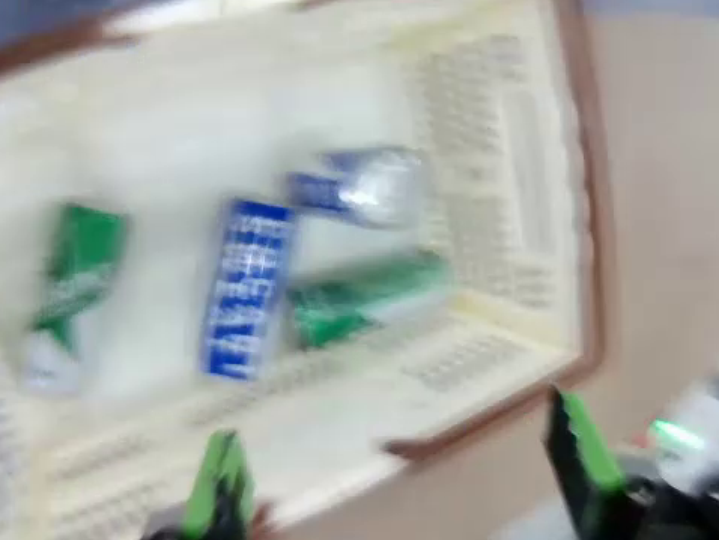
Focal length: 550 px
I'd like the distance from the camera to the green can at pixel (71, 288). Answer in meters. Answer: 0.345 meters
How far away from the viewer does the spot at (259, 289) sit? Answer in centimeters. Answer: 39.0 centimeters
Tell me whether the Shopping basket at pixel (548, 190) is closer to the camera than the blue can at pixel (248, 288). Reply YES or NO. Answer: YES
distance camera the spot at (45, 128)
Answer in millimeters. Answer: 344 millimeters
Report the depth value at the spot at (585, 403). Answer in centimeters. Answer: 65.7 centimeters
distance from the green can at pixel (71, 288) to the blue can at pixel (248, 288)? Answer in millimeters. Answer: 129 millimeters
